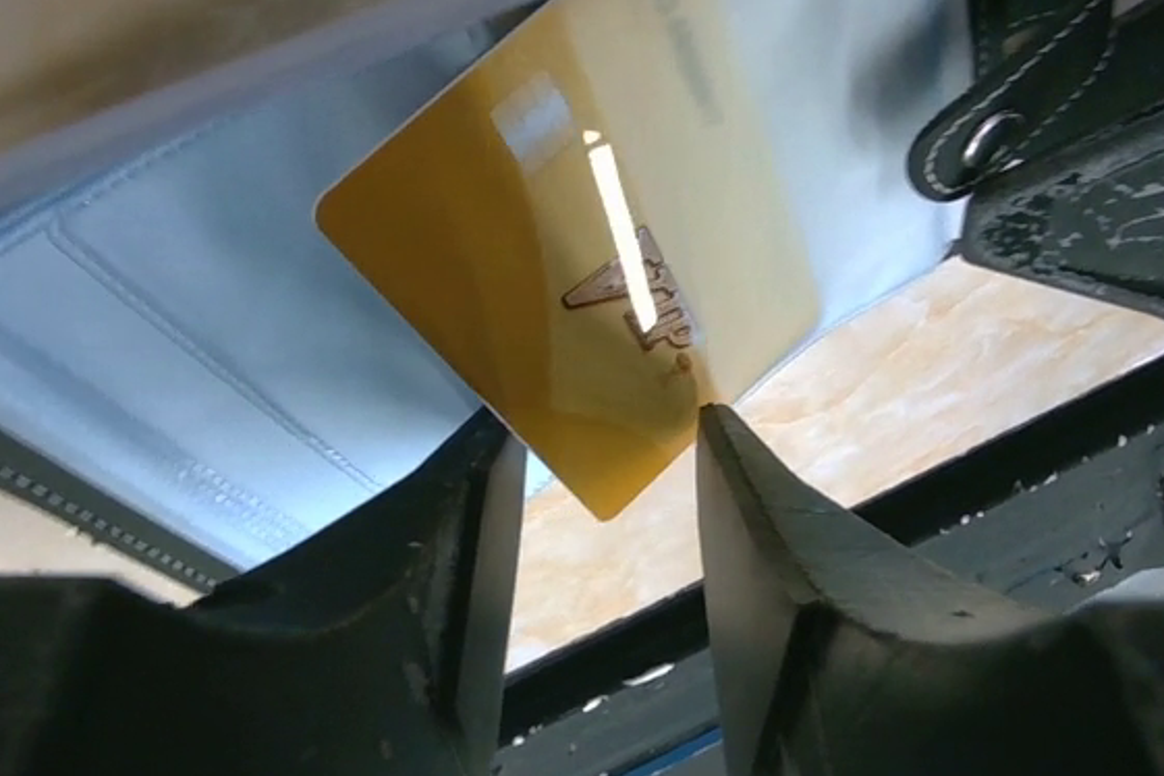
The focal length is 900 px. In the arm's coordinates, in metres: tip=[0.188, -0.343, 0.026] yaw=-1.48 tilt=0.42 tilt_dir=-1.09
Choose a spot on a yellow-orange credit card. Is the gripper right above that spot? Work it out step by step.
Yellow-orange credit card: pixel (561, 223)
Going straight down, the gripper lands at: (604, 427)
Offset right in the picture ≈ -0.007 m
Offset up in the picture ≈ 0.045 m
Picture right, in the arm's axes = (cos(yaw), sin(yaw)) = (cos(-1.48), sin(-1.48)) = (0.091, -0.996)
Picture up, in the arm's axes = (-sin(yaw), cos(yaw)) = (0.996, 0.091)
Move = offset right × picture right + offset up × picture up = -0.007 × (0.091, -0.996) + 0.045 × (0.996, 0.091) = (0.044, 0.011) m
New position = tip + move = (0.188, -0.343) + (0.044, 0.011) = (0.232, -0.332) m
Length of the move = √(0.044² + 0.011²) = 0.045 m
Lined up (within 0.02 m)? 0.045 ≥ 0.02, so no
